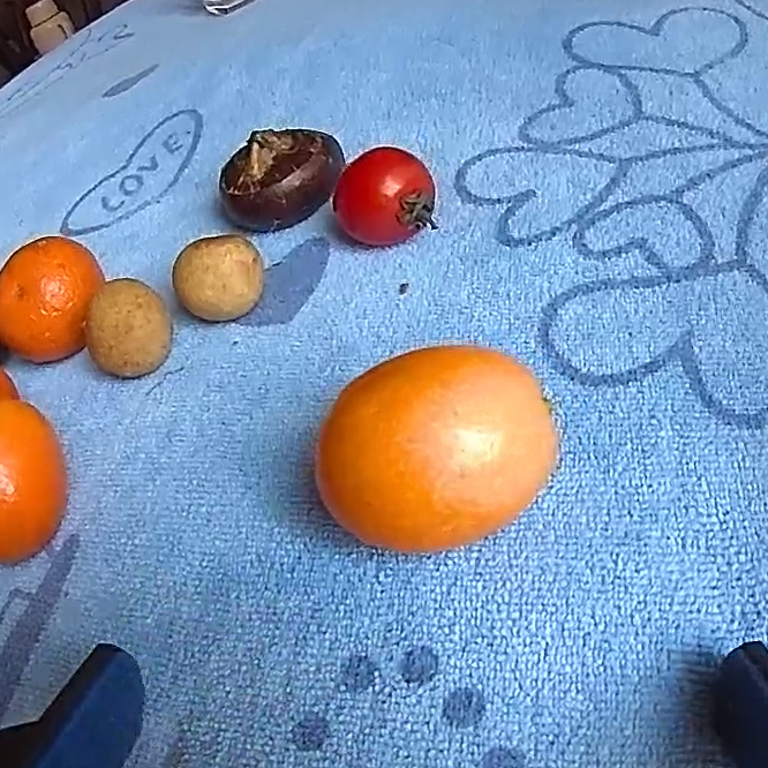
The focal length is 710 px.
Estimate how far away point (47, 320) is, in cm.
19.1
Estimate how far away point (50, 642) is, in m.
0.14
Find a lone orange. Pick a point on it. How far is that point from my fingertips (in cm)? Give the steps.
Where the fingertips would meet: pixel (428, 647), depth: about 12.9 cm
Lone orange: pixel (437, 448), depth: about 11.7 cm
Ahead = object depth - fingertip depth = 11.7 - 12.9 = -1.2 cm
Right of the fingertips: about 0.1 cm
Down from the fingertips: about -3.7 cm
Distance = sqrt(ahead^2 + right^2 + down^2) = sqrt((-1.2)^2 + 0.1^2 + (-3.7)^2) = 3.9 cm
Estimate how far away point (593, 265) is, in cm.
17.1
